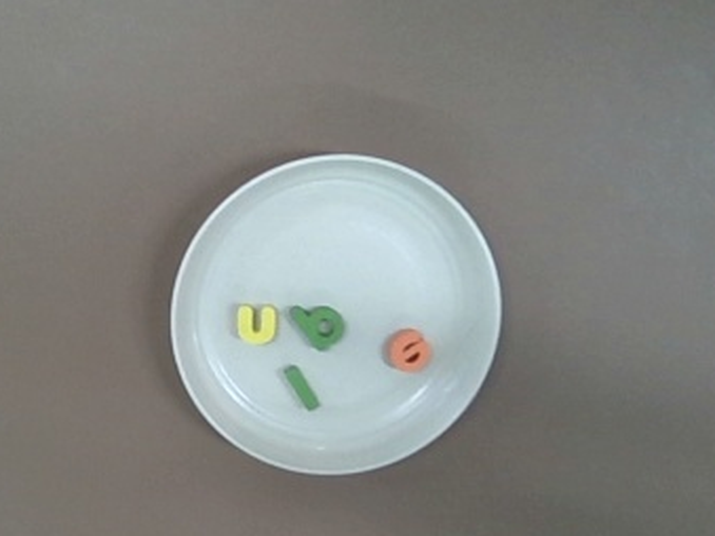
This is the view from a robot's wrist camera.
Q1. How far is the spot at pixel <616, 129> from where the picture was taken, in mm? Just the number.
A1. 521

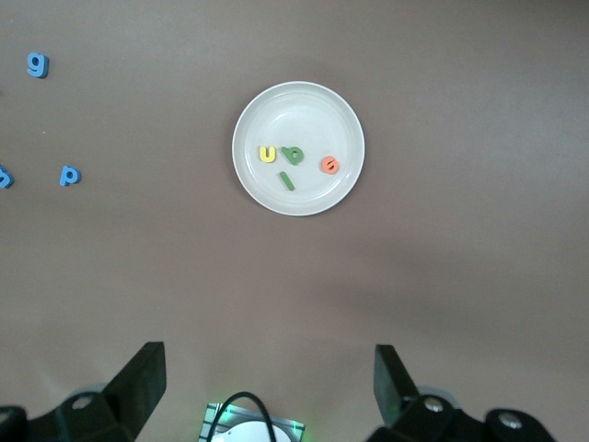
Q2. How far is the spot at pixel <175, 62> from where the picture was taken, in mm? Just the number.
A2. 524

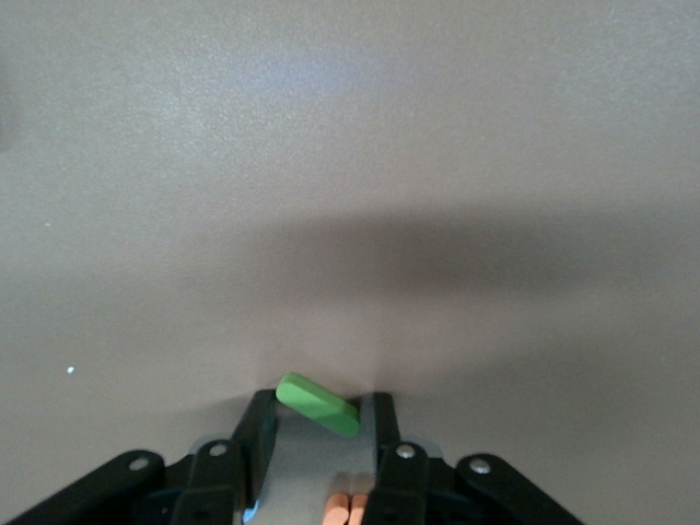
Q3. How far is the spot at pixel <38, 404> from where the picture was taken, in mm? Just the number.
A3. 158

